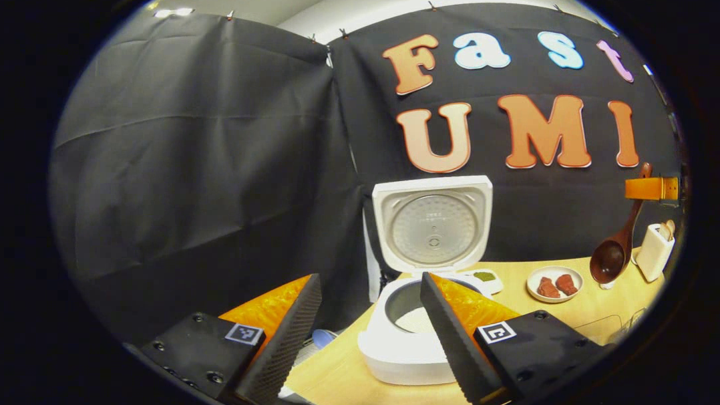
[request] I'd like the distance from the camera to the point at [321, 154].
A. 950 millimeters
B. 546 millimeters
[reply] A
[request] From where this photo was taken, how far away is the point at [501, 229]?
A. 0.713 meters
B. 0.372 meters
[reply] A
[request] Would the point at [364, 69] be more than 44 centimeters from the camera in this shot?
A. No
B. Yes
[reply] B
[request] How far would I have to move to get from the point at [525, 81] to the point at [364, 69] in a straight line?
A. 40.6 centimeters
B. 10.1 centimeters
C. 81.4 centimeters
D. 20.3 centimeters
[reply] C
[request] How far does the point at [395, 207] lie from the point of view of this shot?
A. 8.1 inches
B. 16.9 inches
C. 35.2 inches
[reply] B
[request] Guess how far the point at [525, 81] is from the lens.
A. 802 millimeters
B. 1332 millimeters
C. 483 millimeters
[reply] C
